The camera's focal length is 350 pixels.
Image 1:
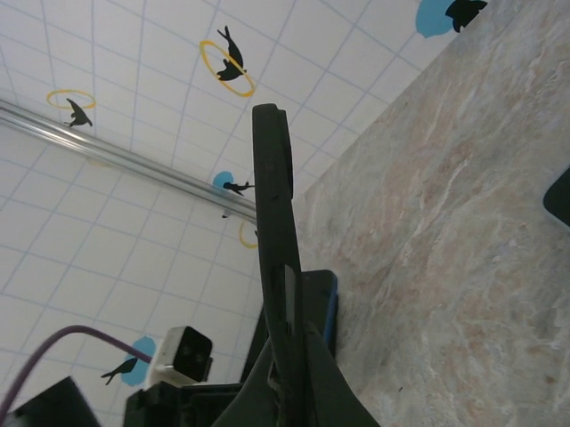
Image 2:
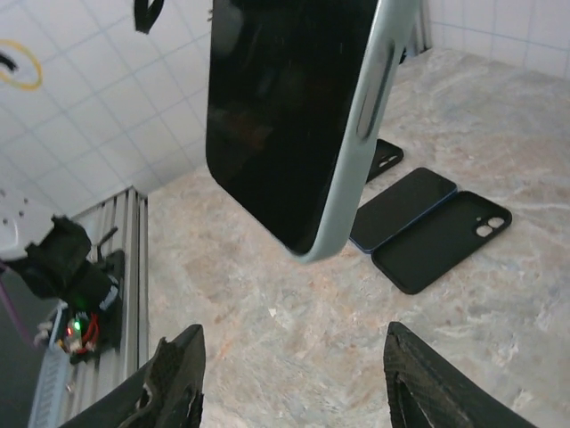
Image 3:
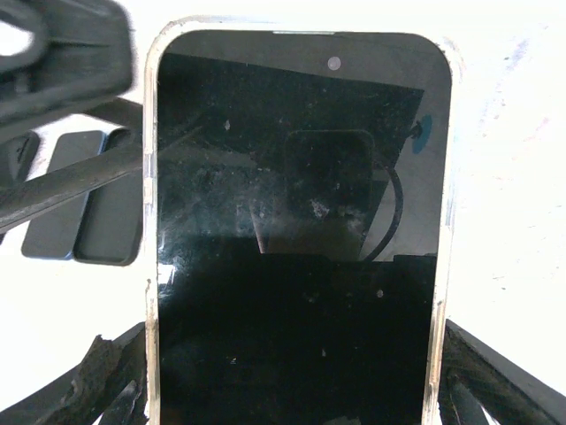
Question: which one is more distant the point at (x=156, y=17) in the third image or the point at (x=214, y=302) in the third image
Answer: point at (x=156, y=17) in the third image

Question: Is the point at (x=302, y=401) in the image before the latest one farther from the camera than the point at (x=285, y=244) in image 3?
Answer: Yes.

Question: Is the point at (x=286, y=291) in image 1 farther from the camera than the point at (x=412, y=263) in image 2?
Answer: No.

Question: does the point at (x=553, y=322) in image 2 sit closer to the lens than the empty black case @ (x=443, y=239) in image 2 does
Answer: Yes.

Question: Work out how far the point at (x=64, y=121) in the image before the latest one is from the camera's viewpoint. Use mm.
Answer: 658

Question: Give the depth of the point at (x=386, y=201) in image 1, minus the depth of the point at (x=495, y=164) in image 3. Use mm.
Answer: 159

